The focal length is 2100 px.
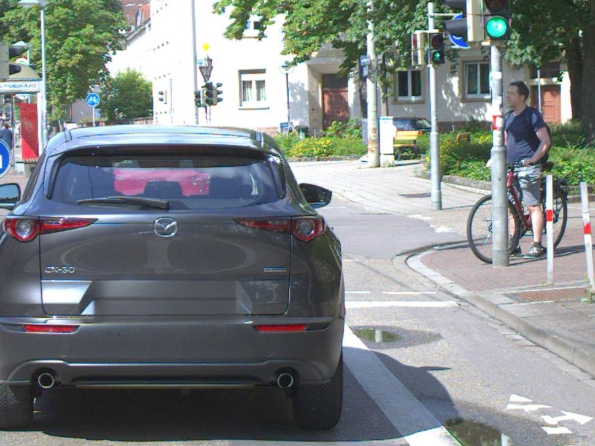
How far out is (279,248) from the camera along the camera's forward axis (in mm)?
9694

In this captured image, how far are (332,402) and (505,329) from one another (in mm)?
5958

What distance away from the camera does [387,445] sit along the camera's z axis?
407 inches

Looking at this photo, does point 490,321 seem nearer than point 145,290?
No

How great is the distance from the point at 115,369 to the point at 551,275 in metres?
10.7

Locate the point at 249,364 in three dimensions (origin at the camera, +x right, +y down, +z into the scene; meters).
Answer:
(-0.22, 0.64, 9.66)

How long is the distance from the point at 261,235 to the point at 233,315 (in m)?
0.39

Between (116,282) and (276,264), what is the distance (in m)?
0.74

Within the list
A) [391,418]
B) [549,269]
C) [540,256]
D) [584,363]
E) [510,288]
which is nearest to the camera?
[391,418]

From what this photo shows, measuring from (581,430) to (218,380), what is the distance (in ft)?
6.87

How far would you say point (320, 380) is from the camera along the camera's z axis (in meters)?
9.77

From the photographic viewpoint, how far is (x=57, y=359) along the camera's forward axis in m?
9.67

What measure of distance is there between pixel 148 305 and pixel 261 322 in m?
0.53

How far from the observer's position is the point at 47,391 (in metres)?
9.77

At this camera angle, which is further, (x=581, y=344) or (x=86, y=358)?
(x=581, y=344)

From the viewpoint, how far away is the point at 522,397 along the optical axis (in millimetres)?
12057

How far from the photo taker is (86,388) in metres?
9.63

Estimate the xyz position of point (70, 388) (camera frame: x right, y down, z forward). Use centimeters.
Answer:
(-106, 78, 987)

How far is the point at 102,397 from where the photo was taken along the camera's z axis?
32.1 ft

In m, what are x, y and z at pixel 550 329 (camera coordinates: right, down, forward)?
(1.81, 0.76, 15.21)

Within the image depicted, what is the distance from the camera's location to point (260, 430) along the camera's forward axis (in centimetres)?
1000

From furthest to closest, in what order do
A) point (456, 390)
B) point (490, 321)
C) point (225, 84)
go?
1. point (225, 84)
2. point (490, 321)
3. point (456, 390)

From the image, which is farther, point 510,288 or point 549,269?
point 549,269
